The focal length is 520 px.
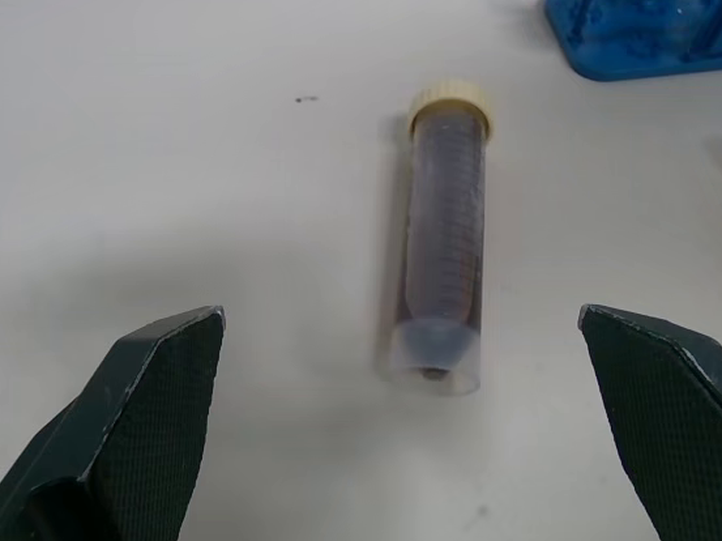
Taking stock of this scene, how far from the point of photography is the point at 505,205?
0.666ft

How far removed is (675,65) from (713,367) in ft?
0.744

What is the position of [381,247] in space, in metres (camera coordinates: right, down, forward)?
(0.008, -0.008, 0.194)

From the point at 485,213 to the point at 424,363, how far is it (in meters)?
0.061

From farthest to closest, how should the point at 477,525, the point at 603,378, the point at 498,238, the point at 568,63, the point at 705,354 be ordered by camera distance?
1. the point at 568,63
2. the point at 498,238
3. the point at 477,525
4. the point at 603,378
5. the point at 705,354

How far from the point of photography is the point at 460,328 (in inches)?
6.04

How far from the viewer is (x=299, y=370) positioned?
0.165 meters

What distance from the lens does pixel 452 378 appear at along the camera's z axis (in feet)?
0.526

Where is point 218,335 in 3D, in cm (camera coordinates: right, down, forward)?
(-2.7, 1.2, 9.8)

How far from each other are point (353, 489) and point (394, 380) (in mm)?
37

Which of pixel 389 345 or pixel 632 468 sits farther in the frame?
pixel 389 345

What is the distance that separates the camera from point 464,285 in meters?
0.161

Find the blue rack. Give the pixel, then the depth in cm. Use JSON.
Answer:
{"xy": [656, 18], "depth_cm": 23.4}

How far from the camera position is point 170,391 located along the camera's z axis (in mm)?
75

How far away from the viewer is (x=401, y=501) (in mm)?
142

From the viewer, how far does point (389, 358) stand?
0.552 ft

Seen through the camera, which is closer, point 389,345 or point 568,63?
point 389,345
